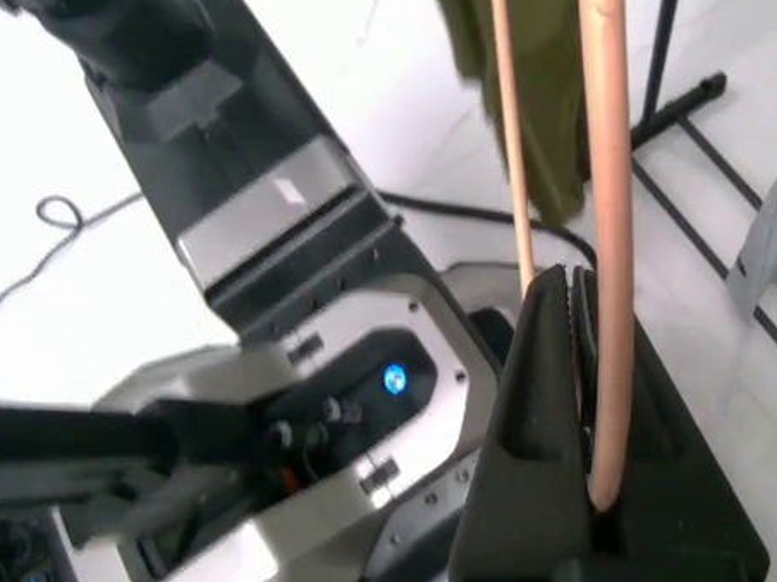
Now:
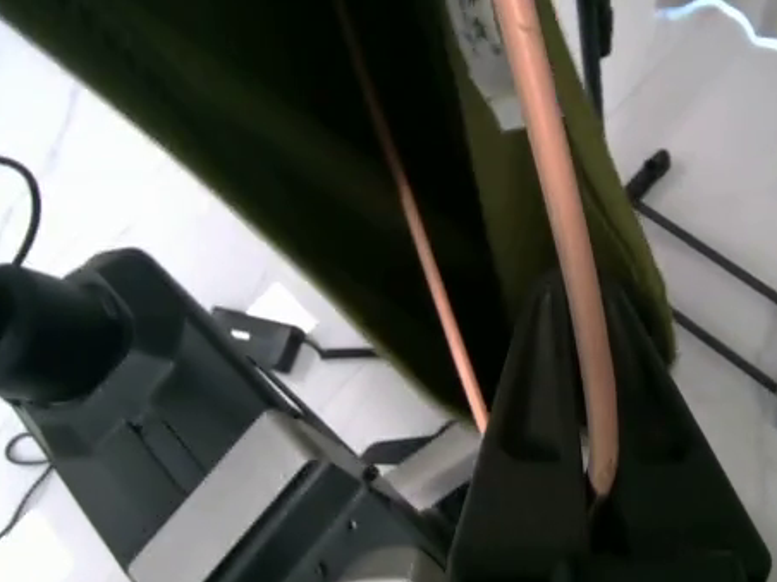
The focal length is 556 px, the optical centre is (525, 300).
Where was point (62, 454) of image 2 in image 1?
[131, 138]
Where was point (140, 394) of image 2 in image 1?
[208, 101]
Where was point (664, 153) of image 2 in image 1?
[722, 77]
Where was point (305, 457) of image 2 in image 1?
[346, 182]
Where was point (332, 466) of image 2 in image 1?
[369, 197]
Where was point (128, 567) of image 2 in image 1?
[176, 239]
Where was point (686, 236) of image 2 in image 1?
[721, 161]
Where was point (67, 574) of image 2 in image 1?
[78, 331]
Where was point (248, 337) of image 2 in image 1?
hidden
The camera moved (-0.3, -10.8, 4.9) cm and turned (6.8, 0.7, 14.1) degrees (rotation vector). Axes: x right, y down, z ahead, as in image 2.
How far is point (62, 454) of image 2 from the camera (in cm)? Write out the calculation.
In image 1: (131, 138)
Lens distortion: too large to triangulate
Depth by eye ≈ 39.0 cm
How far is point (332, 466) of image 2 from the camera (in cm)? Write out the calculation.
In image 1: (369, 197)
Lens distortion: small
Corrected for the turn = (369, 197) rotated by (-6.8, -0.7, -14.1) degrees = (351, 305)
Shift in y = 305 − 466 = -161 px
Pixels from centre = 305 − 300 = 5 px
Depth = (focal length × move down − pixels from centre × move ahead) / shift = (556 × (-10.8) − 5 × 4.9) / (-161) = (-6004.8 − 24.5) / (-161) = -6029.3 / (-161) = 37.4 cm
